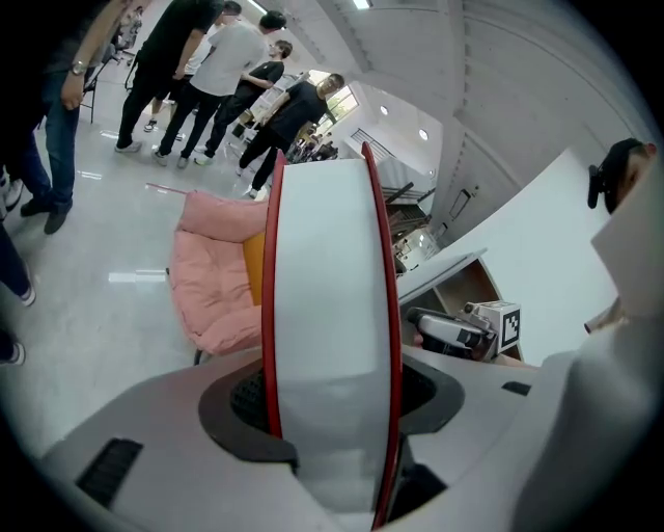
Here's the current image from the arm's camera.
[INFO] the spot at pixel (427, 188) range from camera: 5.65 m
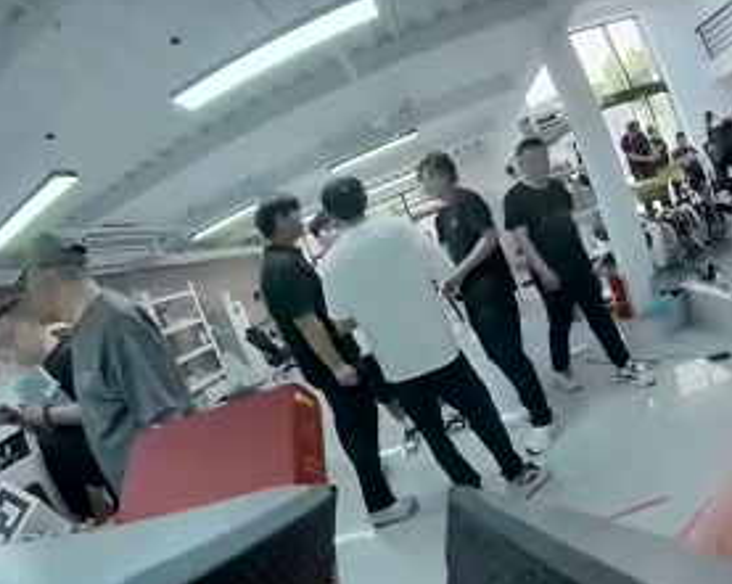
[INFO] the book at (215, 461) range from camera: 0.28 m
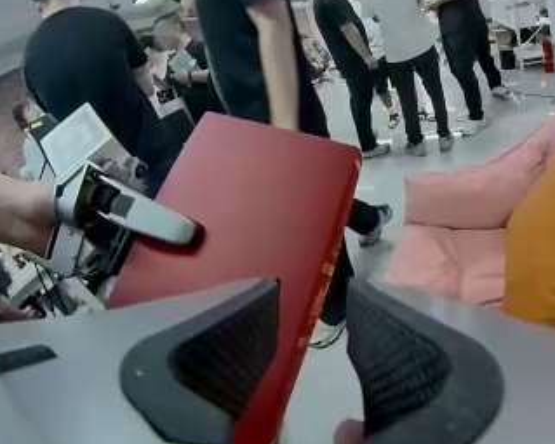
[INFO] the book at (249, 216) range from camera: 0.23 m
